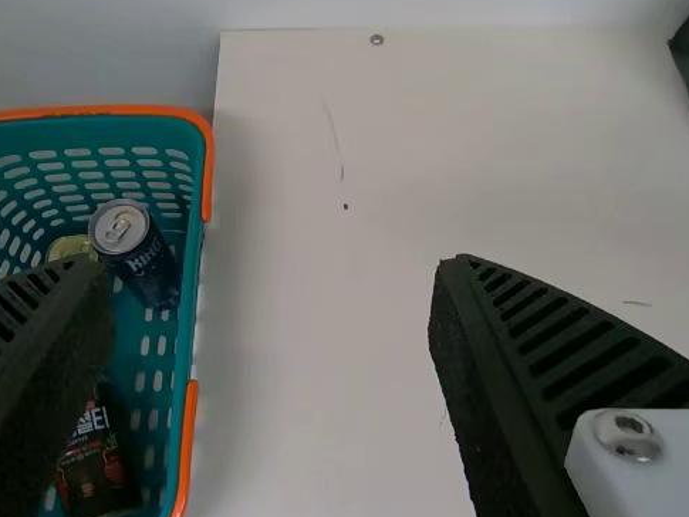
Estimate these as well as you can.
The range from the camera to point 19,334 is 3.5 inches.
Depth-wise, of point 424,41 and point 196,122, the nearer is point 196,122.
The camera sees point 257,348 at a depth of 17.7 inches.
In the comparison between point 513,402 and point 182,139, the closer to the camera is point 513,402.
